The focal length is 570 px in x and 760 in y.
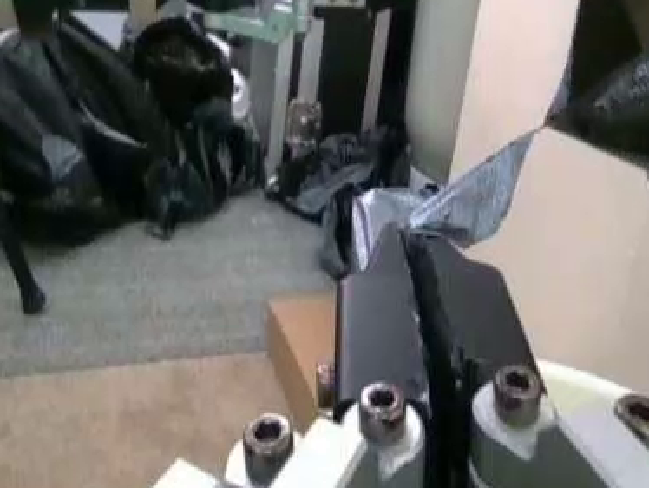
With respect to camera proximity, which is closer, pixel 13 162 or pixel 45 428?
pixel 45 428

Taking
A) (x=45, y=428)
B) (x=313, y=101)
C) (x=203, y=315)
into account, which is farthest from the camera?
(x=313, y=101)

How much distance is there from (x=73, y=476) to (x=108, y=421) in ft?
0.243

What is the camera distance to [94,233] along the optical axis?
102.6 centimetres

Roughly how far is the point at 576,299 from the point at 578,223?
66 millimetres

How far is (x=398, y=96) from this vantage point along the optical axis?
1.330 meters

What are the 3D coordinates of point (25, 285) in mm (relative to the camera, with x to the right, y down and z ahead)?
(-416, 43, 800)

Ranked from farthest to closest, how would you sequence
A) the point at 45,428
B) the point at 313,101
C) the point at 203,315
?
the point at 313,101 → the point at 203,315 → the point at 45,428

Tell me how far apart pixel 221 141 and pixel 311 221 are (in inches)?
9.45

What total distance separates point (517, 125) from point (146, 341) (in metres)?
0.551

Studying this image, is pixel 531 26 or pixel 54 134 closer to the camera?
pixel 531 26

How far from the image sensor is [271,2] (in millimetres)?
268

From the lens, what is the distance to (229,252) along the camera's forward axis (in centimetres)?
106.2

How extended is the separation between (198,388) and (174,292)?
21.2 cm

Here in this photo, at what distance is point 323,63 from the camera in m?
1.228

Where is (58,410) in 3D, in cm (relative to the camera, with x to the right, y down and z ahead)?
(-30.7, 14.4, 66.1)

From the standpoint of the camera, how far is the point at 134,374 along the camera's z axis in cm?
73.5

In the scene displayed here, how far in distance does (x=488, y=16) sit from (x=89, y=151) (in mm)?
697

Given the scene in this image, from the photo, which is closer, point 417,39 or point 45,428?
point 45,428

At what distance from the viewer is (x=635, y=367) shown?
571 millimetres

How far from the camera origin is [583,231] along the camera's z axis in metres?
0.634

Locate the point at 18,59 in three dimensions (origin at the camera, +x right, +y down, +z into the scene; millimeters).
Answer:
(-504, -227, 948)

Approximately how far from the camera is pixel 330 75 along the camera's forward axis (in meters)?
1.246
